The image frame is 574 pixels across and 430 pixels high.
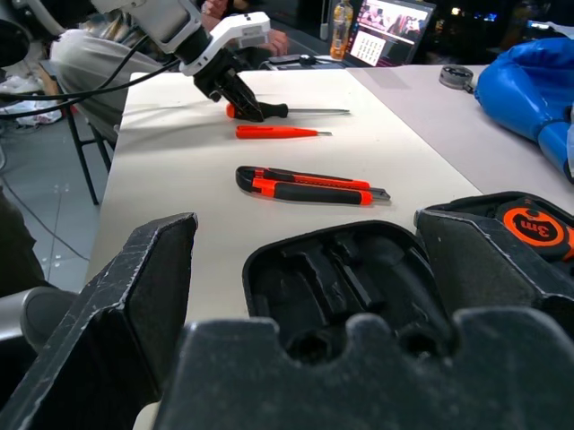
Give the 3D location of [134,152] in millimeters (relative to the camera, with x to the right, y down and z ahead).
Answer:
(-165, -69, 394)

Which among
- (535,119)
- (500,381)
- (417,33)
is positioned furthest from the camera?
(417,33)

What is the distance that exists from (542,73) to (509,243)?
537 millimetres

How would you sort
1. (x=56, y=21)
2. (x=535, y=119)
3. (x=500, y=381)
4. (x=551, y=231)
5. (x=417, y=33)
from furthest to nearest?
1. (x=417, y=33)
2. (x=535, y=119)
3. (x=56, y=21)
4. (x=551, y=231)
5. (x=500, y=381)

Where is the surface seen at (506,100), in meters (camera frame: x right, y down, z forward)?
(0.299, -0.151, 0.467)

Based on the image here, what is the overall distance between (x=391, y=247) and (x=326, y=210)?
0.079m

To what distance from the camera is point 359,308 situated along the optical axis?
0.233m

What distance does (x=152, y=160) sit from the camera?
0.383 metres

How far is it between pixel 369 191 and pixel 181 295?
293 millimetres

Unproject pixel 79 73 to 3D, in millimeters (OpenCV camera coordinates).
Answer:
(-472, -330, 817)

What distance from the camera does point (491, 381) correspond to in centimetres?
4.1

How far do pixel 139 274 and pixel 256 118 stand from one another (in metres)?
0.429

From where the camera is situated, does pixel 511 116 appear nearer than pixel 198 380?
No

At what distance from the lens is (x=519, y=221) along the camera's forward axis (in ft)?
0.960

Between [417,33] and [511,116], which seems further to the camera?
[417,33]

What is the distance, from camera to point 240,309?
23.8 centimetres

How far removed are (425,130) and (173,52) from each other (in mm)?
343

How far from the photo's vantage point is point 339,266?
0.262 meters

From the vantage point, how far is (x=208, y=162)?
387mm

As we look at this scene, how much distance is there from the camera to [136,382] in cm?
6.3

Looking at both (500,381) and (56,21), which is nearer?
(500,381)

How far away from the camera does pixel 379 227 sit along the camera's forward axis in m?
0.284

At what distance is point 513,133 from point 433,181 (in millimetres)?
214
